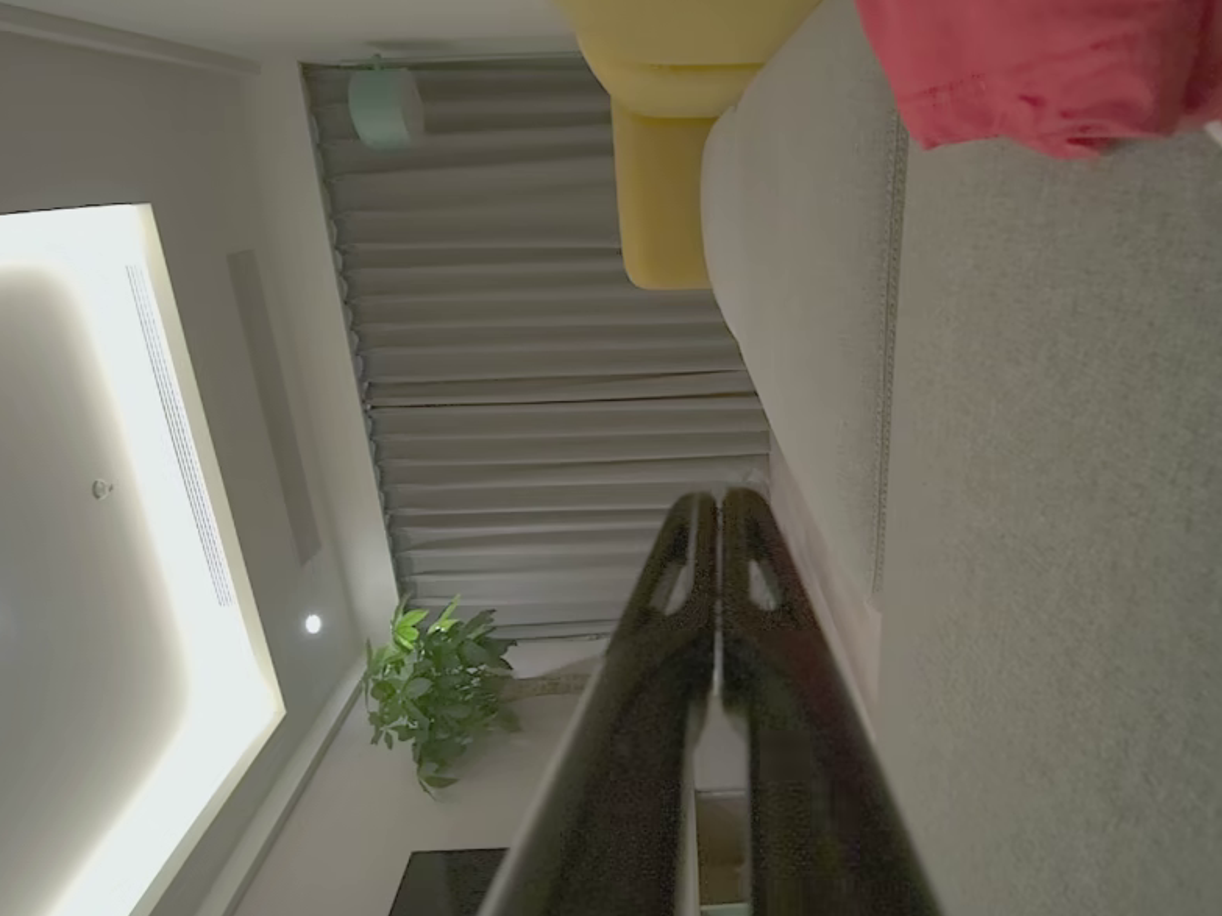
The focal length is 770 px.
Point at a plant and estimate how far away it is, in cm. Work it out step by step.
Position in the image: (436, 676)
Endpoints: (369, 708), (503, 685)
Apparent span = sqrt((503 - 369)^2 + (708 - 685)^2) = 136 px
True span: about 58.2 cm
Distance from the camera = focal length * true span / apparent span = 770 * 58.2 / 136 = 329.5 cm
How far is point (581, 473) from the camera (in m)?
4.026
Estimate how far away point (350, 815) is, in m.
3.128
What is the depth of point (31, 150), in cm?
221.4
